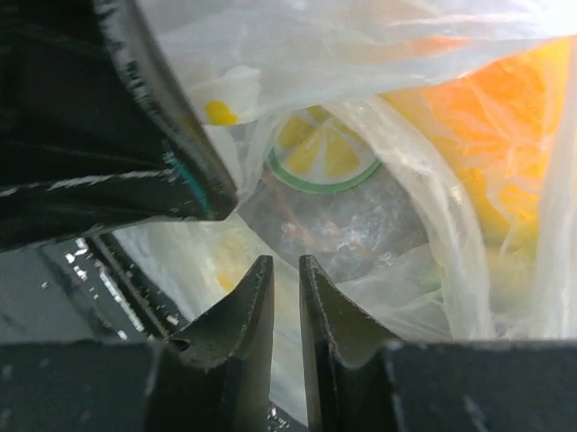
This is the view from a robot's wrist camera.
Q: Of the spot at pixel x=569, y=14 and the spot at pixel x=49, y=74, which one is farther from the camera? Reply in plain English.
A: Probably the spot at pixel x=569, y=14.
Q: What's the distance from my viewpoint to the spot at pixel x=15, y=276 (cm)? Reply in plain English.
A: Estimated at 19.2 cm.
Q: Say how much deeper the spot at pixel x=542, y=190 sits than the spot at pixel x=125, y=80. (in cm) Reply in plain English.
A: by 11.4 cm
Q: If you stretched a string from the spot at pixel x=542, y=190 straight to the spot at pixel x=323, y=262, how long would it be (cm)? Reply in plain English.
A: About 10.7 cm.
Q: Could you tell me how far apart the spot at pixel x=569, y=14 and the spot at pixel x=239, y=204 really are (cm)? Reply in plain English.
A: I get 16.5 cm.
Q: Taking depth into account, what's the distance between the spot at pixel x=15, y=276 and the spot at pixel x=49, y=74 (cm)? Reply in plain English.
A: Close to 14.2 cm.
